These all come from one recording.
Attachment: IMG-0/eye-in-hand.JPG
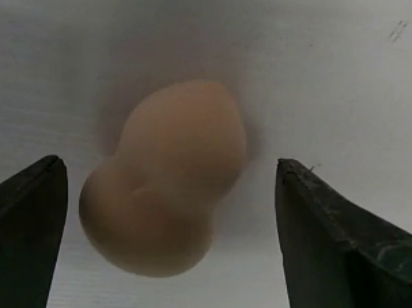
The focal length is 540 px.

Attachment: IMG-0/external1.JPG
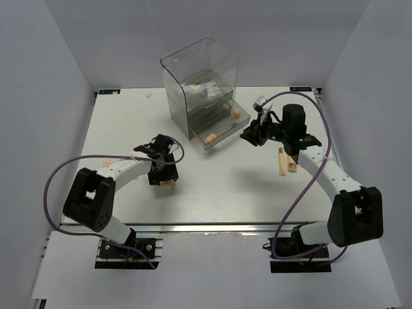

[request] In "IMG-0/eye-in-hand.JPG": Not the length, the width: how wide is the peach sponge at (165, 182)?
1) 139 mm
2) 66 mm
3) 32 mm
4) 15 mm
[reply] 3
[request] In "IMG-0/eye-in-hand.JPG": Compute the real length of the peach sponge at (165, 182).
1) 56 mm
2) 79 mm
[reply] 1
